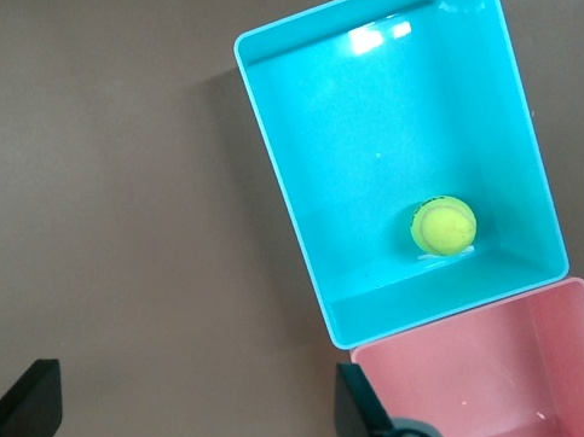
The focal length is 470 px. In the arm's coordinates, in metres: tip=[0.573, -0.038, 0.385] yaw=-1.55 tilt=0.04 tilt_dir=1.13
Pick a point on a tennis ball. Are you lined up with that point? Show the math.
Tennis ball: at (443, 228)
Where the gripper would land: (231, 221)
Offset right in the image ≈ 0.224 m
Offset up in the image ≈ -0.004 m
Image right, in the arm's axes = (cos(yaw), sin(yaw)) = (cos(-1.55), sin(-1.55)) = (0.021, -1.000)
Image up, in the arm's axes = (-sin(yaw), cos(yaw)) = (1.000, 0.021)
Move = offset right · image right + offset up · image up = 0.224 · (0.021, -1.000) + (-0.004) · (1.000, 0.021) = (0.001, -0.224) m
New position = tip + move = (0.573, -0.038) + (0.001, -0.224) = (0.574, -0.262) m
Distance to move = √(0.001² + (-0.224)²) = 0.224 m
Lined up (within 0.02 m)? 0.224 ≥ 0.02, so no
